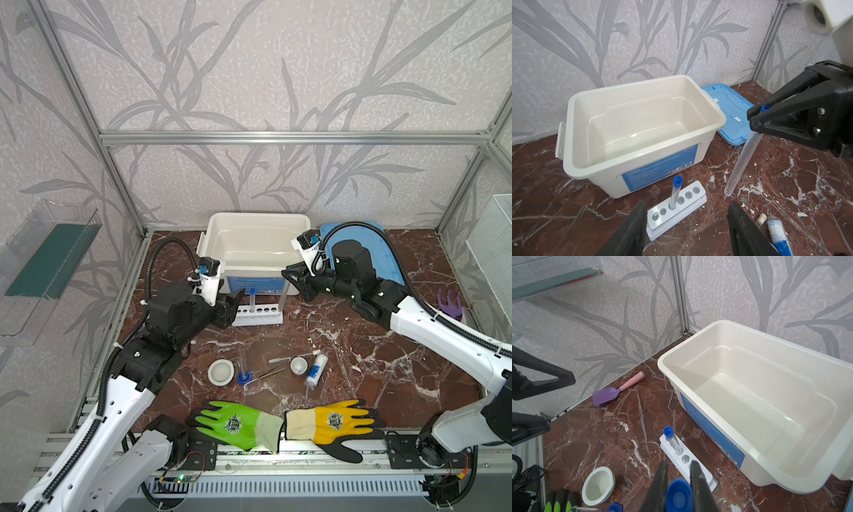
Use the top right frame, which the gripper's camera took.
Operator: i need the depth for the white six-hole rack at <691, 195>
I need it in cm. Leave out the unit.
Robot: 34.2
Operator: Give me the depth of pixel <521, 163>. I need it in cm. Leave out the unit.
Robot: 42.7
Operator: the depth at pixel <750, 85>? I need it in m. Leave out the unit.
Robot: 0.794
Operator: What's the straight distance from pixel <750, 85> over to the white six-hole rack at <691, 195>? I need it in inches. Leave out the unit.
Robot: 27.1
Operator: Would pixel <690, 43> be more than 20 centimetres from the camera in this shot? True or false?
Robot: true
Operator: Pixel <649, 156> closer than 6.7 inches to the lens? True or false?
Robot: false
